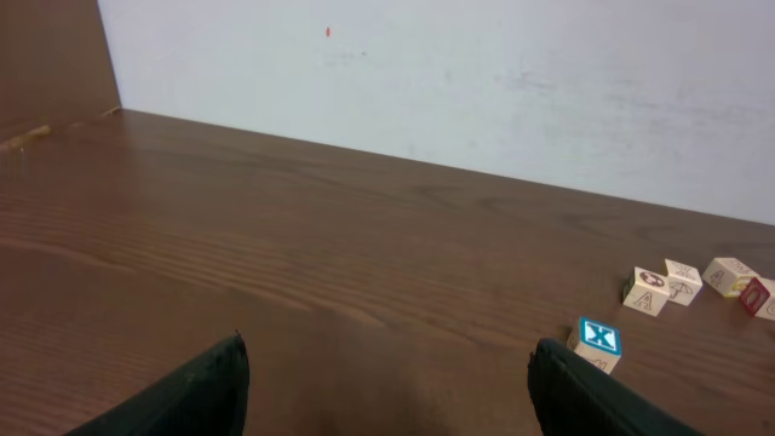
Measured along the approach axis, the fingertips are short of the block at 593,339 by 154 mm.
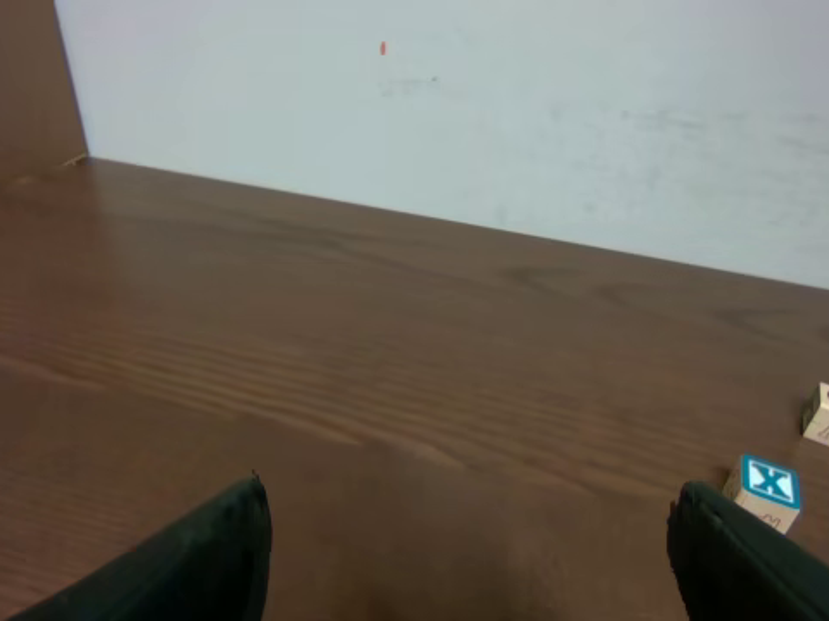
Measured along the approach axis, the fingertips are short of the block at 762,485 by 155 mm.
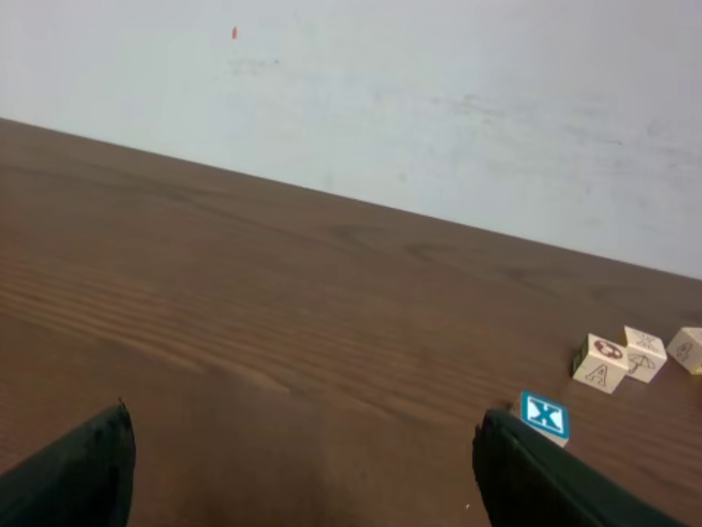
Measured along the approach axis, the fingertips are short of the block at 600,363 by 227 mm.
